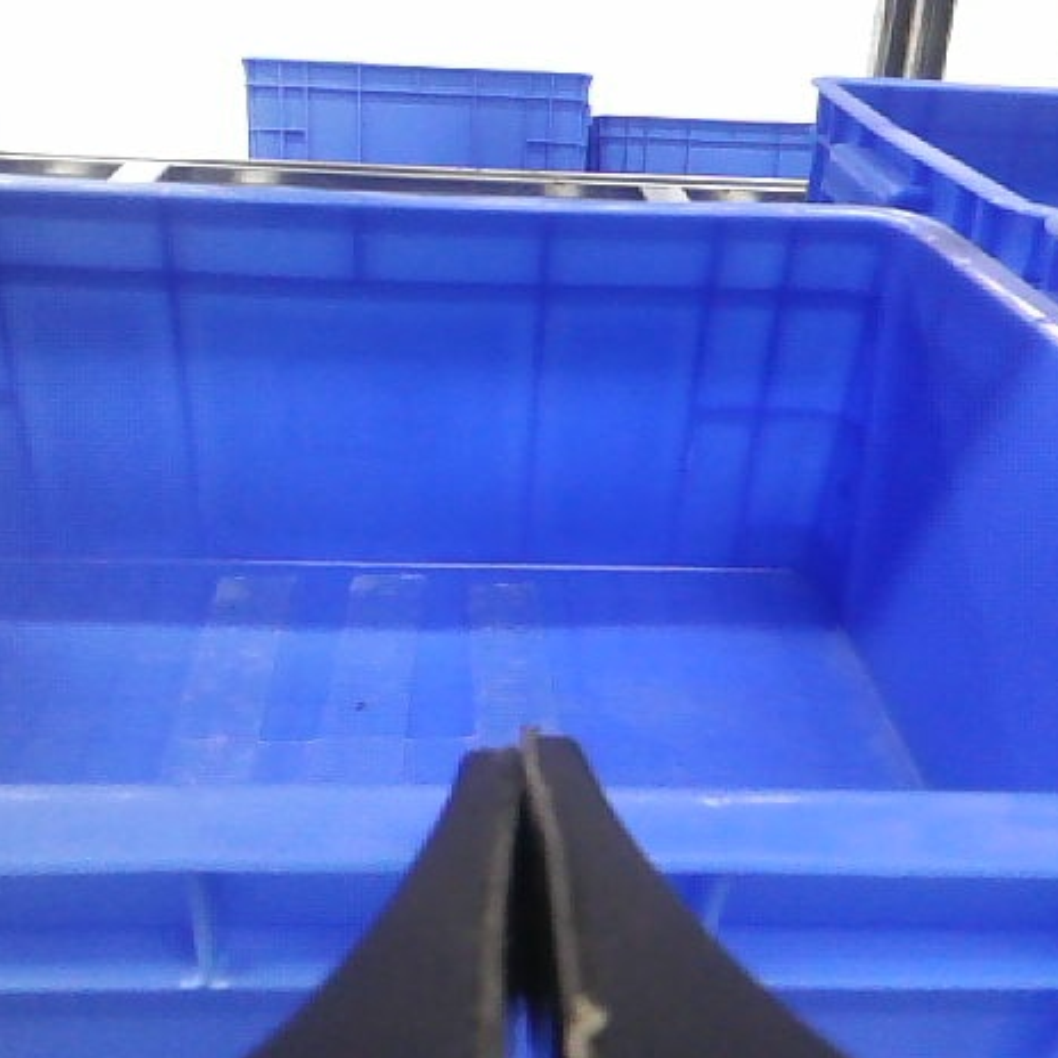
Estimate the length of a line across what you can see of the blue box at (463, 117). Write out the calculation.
Physical size ≈ 34.9 cm
Opposite edges: (249, 108), (589, 123)
Size in pixels = √((589 - 249)² + (123 - 108)²) = 340 px
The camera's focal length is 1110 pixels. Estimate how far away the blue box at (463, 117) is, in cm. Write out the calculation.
Depth = focal length × physical size / size in pixels = 1110 × 34.9 / 340 = 113.9 cm
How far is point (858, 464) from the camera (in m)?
0.43
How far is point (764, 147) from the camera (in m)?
1.35
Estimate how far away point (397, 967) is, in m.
0.07
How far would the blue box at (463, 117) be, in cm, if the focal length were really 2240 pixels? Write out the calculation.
Depth = focal length × physical size / size in pixels = 2240 × 34.9 / 340 = 229.9 cm
